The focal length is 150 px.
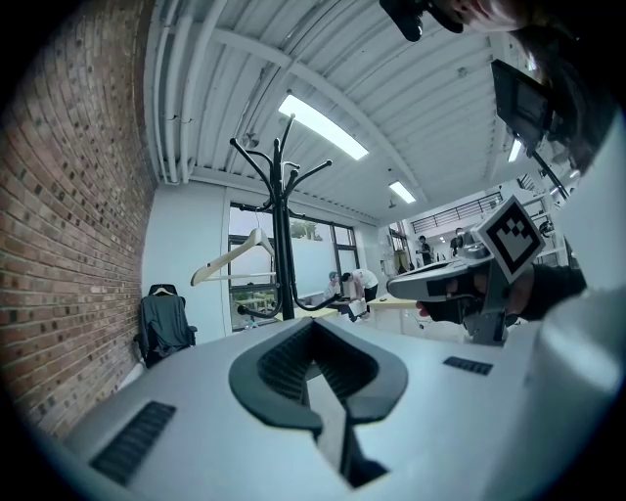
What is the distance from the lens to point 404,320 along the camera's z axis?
1977 millimetres

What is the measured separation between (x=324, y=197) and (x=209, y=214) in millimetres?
2391

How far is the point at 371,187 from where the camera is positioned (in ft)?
9.92

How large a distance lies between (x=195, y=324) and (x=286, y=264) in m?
2.04

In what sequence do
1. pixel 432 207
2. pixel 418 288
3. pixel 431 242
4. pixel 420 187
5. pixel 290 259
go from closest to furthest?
pixel 418 288, pixel 290 259, pixel 420 187, pixel 432 207, pixel 431 242

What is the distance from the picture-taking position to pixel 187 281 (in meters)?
1.55

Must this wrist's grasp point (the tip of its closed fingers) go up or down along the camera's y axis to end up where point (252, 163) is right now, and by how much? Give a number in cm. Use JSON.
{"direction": "up", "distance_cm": 32.1}

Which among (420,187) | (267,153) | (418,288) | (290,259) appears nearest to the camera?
(418,288)

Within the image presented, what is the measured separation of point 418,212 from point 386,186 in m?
1.51

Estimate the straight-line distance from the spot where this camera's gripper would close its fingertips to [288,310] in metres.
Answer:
0.28

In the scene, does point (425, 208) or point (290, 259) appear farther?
point (425, 208)

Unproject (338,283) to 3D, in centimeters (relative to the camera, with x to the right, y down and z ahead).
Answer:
(60.5, 80.9, 332.1)

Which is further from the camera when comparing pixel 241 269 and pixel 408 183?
pixel 408 183

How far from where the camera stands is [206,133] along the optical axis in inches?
51.71

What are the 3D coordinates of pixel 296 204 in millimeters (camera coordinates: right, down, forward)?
(-341, -957, 3096)

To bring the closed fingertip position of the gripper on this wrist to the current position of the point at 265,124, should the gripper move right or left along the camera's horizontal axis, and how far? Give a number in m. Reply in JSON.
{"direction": "left", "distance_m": 0.573}

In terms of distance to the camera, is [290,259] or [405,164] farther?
[405,164]

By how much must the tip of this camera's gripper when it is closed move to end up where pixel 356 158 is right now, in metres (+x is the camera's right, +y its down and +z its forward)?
(0.563, -1.233, 1.599)

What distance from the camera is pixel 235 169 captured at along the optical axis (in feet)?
6.82

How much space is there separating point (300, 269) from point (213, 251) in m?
1.72

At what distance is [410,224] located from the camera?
4206 mm

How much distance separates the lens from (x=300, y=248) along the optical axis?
10.470ft

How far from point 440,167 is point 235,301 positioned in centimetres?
458.4

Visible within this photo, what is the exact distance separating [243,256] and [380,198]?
3.46m

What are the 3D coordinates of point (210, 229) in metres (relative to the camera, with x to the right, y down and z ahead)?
(-1.474, -0.273, 1.883)

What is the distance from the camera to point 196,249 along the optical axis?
1.70 metres

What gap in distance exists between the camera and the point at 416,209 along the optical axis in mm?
3643
